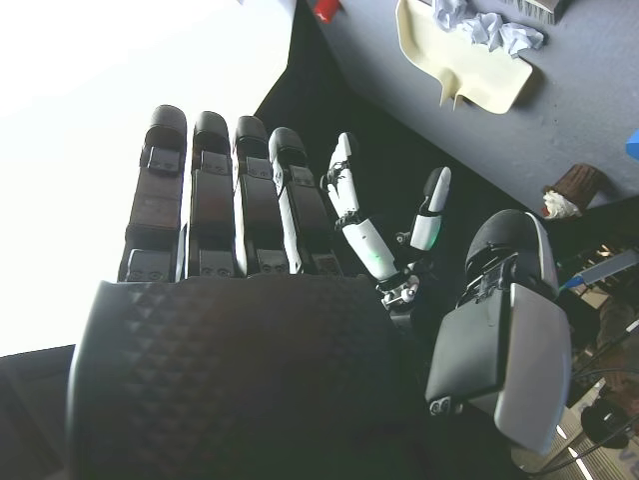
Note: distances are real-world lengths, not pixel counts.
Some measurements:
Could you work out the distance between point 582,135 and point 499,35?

They're about 17.2cm apart.

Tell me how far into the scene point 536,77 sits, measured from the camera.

35.0cm or so.

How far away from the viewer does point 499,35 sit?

That's 32.2cm.

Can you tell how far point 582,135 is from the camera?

About 38.0cm from the camera.

